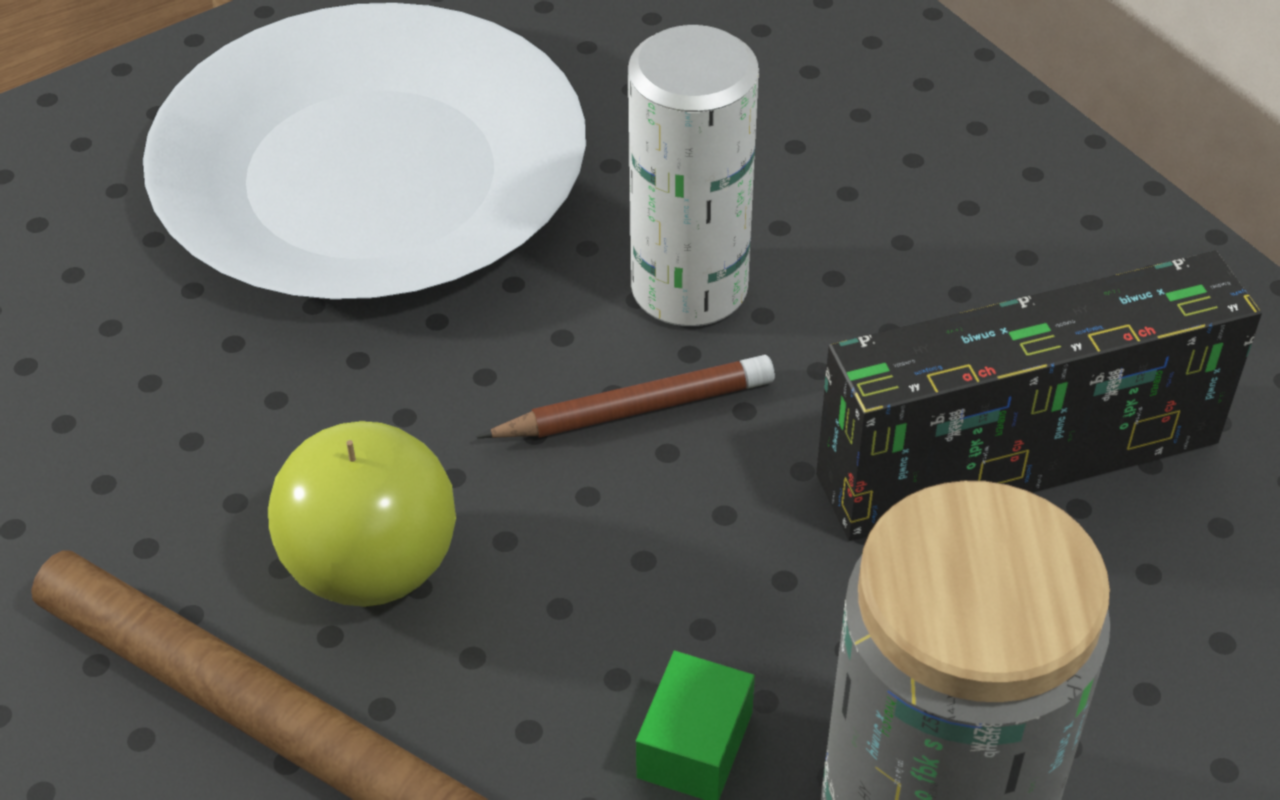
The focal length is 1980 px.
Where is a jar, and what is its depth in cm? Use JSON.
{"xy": [967, 650], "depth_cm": 59.2}
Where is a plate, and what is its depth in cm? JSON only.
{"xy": [364, 150], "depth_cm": 96.3}
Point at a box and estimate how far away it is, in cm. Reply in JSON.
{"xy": [1035, 388], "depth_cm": 77.2}
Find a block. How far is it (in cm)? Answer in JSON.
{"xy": [694, 726], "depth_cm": 72.2}
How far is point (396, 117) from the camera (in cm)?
97.9
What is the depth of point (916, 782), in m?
0.633
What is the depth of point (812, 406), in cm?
85.9
